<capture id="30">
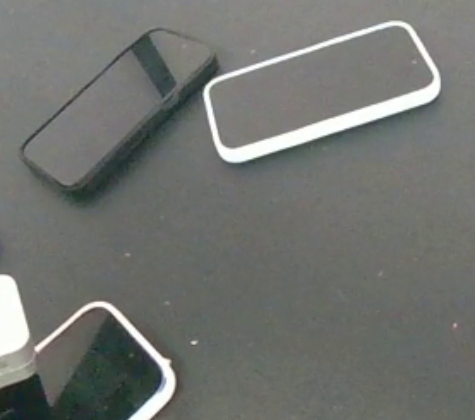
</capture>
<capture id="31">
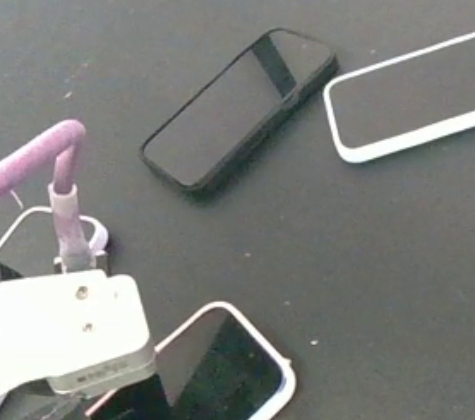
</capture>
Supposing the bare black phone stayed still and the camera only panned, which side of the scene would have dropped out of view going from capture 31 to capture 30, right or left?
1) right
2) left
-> 2
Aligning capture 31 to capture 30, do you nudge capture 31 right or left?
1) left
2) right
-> 1
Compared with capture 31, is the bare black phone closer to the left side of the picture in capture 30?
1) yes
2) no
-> 1
